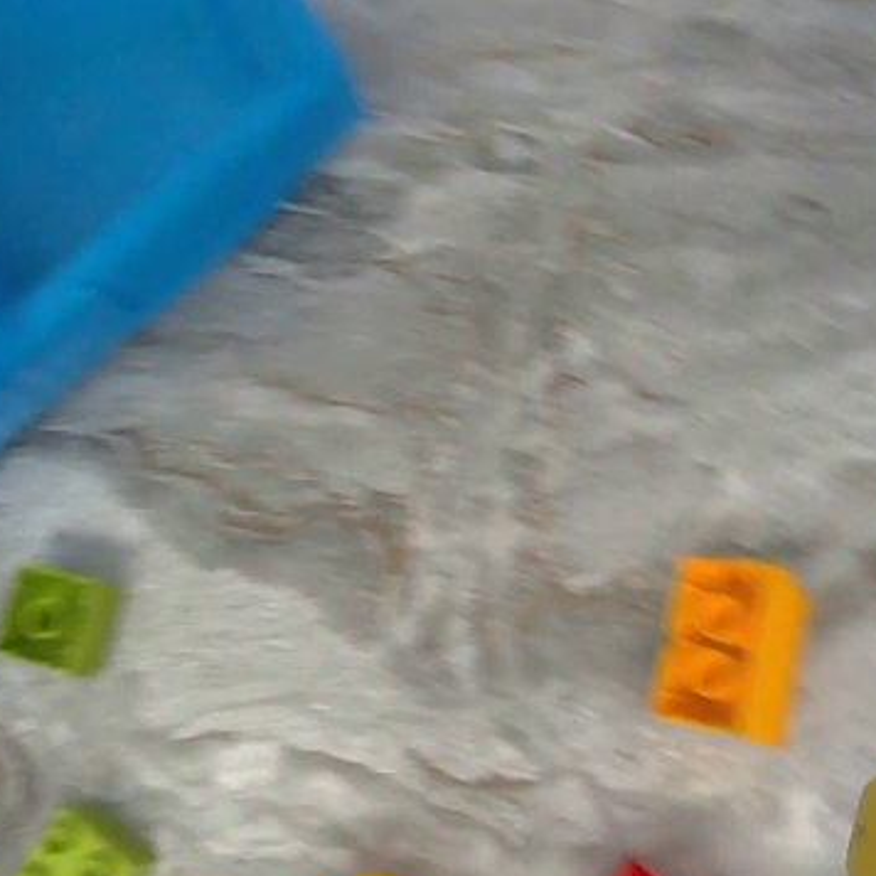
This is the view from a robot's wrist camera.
From the camera's point of view, which way should the gripper move to get away from the orange brick seen at (727,648), left or right?
(A) right (B) left
B
If this image were spun half a turn, would the gripper appear right of the orange brick seen at (727,648)?
(A) yes (B) no
A
